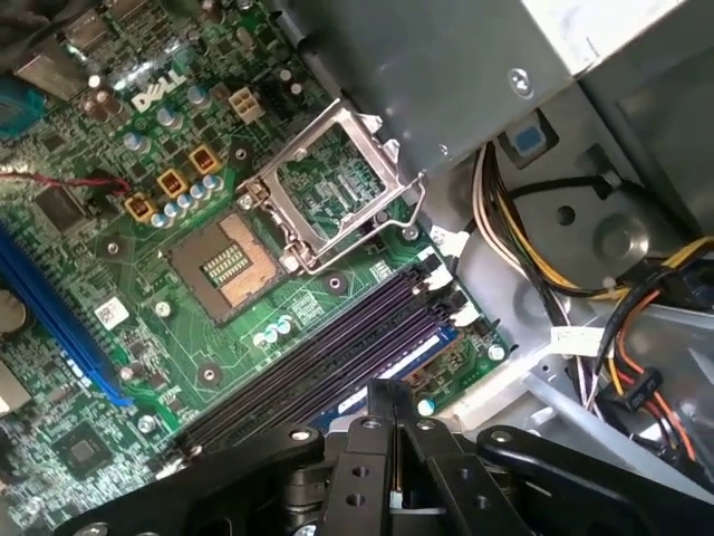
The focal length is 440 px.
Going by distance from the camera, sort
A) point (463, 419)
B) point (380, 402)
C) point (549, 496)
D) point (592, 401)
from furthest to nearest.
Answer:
point (463, 419), point (592, 401), point (380, 402), point (549, 496)

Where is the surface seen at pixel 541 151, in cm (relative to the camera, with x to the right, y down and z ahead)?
(9.2, -6.1, 22.1)

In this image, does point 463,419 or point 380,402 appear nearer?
point 380,402

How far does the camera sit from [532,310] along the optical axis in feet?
0.742

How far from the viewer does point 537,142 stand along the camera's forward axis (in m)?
0.220

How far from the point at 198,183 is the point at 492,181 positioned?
5.35 inches

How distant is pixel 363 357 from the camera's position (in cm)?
20.8

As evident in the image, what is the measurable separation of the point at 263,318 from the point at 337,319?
0.036 metres

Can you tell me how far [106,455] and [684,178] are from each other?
0.302m

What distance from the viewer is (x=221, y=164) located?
0.671 ft

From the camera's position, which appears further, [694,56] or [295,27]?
[295,27]

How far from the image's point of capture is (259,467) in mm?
95

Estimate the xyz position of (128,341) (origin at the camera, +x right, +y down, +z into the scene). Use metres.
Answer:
(-0.110, 0.033, 0.210)

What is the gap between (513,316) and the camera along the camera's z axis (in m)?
0.226

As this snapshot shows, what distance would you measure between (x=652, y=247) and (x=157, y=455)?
26.4cm

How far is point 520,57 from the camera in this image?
7.8 centimetres

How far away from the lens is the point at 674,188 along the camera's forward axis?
8.20 inches
